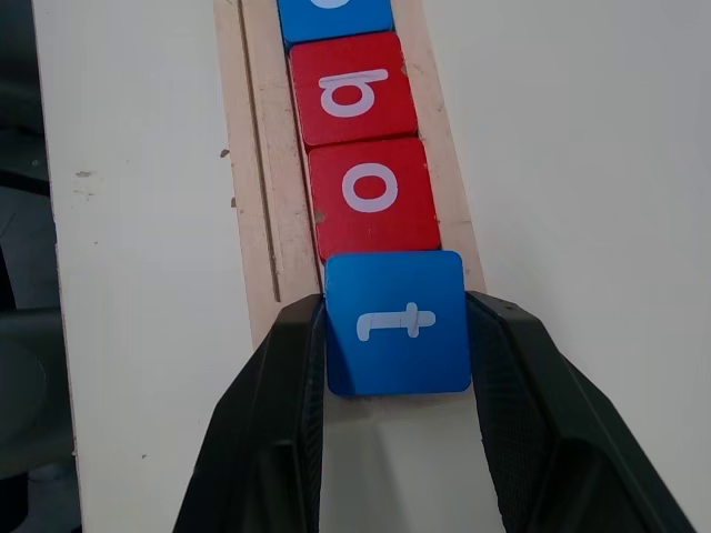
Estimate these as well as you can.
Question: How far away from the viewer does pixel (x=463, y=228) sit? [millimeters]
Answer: 127 mm.

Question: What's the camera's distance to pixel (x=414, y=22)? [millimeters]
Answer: 139 mm.

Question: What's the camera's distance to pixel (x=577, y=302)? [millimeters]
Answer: 134 mm.

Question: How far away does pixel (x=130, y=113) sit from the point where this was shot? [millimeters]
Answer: 150 mm.

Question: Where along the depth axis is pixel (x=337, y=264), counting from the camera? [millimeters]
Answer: 96 mm.

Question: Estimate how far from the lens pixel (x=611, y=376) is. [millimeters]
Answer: 128 mm.

